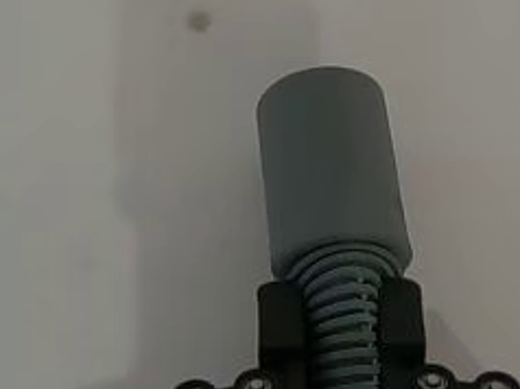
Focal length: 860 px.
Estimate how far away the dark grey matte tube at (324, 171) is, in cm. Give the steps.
Physical size: about 2.5 cm
Endpoints: (265, 178), (393, 165)
Size in pixels = sqrt((393 - 265)^2 + (178 - 165)^2) = 129 px
Distance = focal length * physical size / size in pixels = 860 * 2.5 / 129 = 16.7 cm
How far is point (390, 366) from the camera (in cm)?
15.3
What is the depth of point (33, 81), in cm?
18.4
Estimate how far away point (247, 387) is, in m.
0.15
